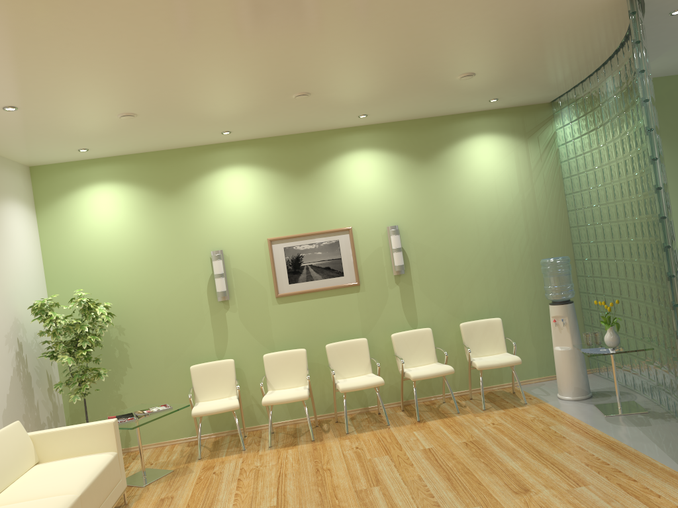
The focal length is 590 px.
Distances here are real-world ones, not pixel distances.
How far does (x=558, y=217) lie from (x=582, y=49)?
96.9 inches

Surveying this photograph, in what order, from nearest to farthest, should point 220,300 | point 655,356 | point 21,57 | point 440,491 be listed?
1. point 21,57
2. point 440,491
3. point 655,356
4. point 220,300

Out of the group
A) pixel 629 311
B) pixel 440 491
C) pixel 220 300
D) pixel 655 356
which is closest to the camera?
pixel 440 491

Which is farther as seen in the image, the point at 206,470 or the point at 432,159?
the point at 432,159

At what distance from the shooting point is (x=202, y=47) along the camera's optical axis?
388cm

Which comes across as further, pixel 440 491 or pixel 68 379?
pixel 68 379

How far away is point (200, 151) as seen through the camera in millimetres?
6776

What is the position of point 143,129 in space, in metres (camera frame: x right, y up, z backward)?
(-1.90, 1.21, -5.71)

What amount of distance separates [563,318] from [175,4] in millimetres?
4890

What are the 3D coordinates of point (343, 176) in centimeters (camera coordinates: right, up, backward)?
(5, 91, -692)

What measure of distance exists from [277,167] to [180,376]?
265 cm

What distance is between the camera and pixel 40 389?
6.08m

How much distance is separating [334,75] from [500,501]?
3.51 metres

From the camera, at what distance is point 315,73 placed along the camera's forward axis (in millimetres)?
4749

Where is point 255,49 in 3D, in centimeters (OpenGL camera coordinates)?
(-58, 141, -405)

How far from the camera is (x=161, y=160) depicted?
6.74m

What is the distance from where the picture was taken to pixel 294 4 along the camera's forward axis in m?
3.43

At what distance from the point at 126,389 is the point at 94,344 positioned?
2.75 feet

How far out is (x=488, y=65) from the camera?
17.1 feet

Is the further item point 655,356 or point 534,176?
point 534,176

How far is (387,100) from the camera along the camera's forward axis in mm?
5968

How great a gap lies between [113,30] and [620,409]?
211 inches

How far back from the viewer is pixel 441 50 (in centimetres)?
464
